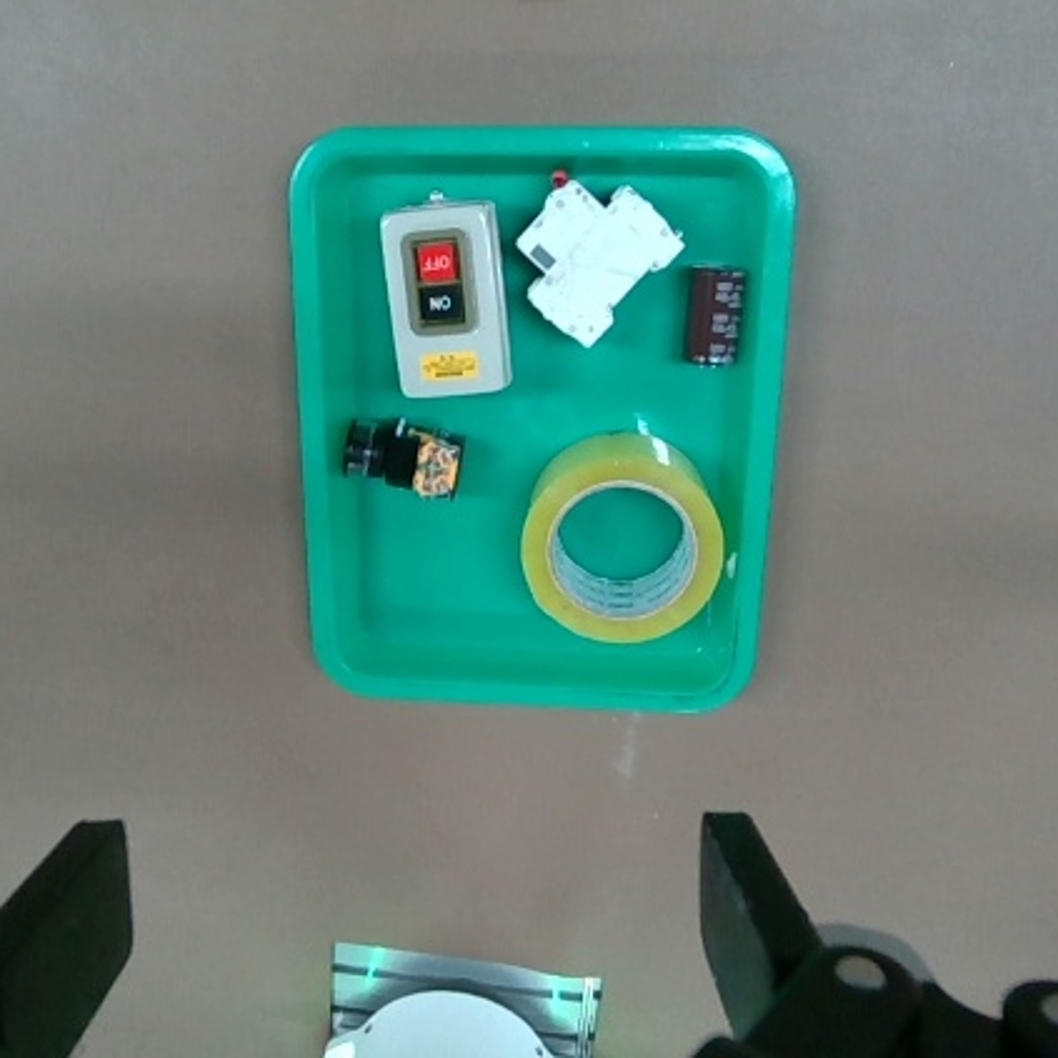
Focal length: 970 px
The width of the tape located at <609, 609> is 0.107 m.
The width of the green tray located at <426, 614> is 0.261 m.
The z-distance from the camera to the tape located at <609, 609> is 0.551 m.
